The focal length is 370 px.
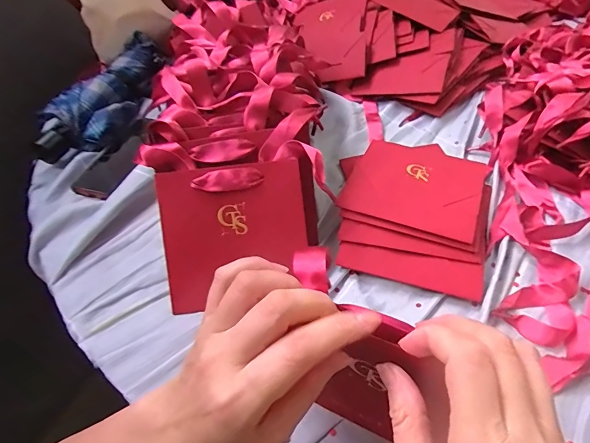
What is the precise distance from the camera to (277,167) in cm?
36.1

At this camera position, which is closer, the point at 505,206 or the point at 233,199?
the point at 233,199

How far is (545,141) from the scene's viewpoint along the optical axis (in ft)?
1.425

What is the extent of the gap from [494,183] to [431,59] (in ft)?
0.771

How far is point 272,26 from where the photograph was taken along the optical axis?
1.770 feet

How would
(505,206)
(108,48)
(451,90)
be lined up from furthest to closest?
1. (108,48)
2. (451,90)
3. (505,206)

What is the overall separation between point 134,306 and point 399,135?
1.331ft

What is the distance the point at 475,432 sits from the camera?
146 millimetres

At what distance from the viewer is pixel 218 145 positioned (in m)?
0.368

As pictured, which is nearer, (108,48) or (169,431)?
(169,431)

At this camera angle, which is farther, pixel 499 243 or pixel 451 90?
pixel 451 90

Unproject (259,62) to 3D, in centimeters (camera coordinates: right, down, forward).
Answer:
(-4.1, -18.4, 42.9)

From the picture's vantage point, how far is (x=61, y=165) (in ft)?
1.714

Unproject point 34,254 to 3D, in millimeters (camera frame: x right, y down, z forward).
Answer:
(-302, 38, 431)

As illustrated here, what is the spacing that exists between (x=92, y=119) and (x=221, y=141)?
29.2cm

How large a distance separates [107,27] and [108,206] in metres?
0.334

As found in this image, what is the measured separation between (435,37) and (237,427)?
24.12 inches

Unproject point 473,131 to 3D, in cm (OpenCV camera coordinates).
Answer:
(24.5, -12.3, 51.2)

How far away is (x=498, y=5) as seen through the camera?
28.66 inches

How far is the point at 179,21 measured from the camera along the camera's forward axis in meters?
0.578

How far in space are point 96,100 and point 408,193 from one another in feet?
1.531

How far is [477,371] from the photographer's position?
15.5 cm

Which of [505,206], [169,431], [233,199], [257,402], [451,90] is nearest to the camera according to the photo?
[257,402]
